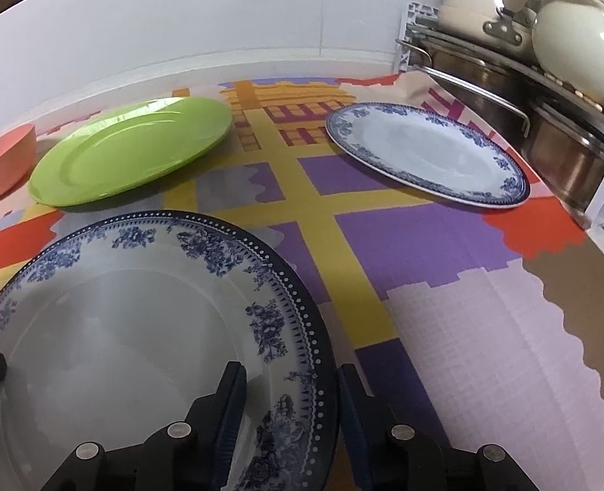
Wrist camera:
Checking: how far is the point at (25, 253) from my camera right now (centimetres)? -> The point at (25, 253) sits about 18.0cm away.
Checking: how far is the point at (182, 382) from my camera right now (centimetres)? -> The point at (182, 382) sits about 11.9cm away.
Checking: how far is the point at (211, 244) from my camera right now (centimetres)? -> The point at (211, 244) sits about 16.3cm away.
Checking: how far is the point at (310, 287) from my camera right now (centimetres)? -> The point at (310, 287) sits about 16.9cm away.
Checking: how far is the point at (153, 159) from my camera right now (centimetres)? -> The point at (153, 159) sits about 26.1cm away.
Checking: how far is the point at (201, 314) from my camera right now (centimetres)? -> The point at (201, 314) sits about 14.2cm away.
